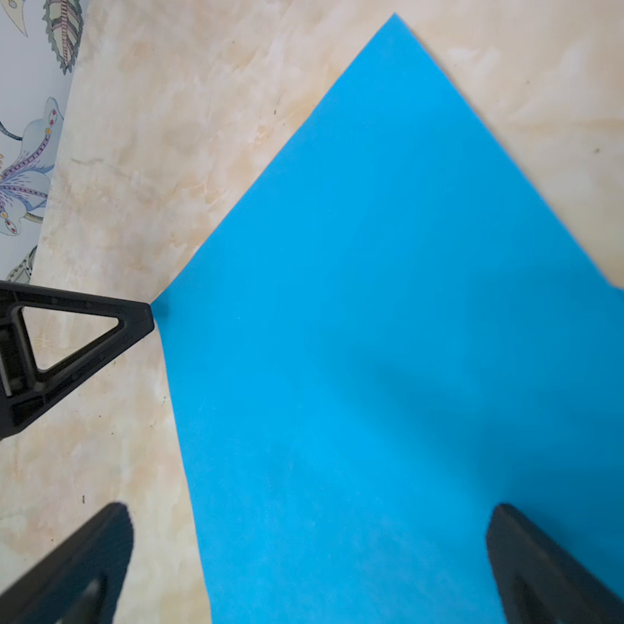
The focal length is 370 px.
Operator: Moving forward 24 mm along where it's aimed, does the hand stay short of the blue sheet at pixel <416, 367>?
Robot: yes
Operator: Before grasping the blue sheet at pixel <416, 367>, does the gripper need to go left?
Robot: no
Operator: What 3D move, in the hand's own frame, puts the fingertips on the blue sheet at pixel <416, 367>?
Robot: right 32 mm, up 25 mm and forward 35 mm
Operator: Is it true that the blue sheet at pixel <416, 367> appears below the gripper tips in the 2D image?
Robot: no
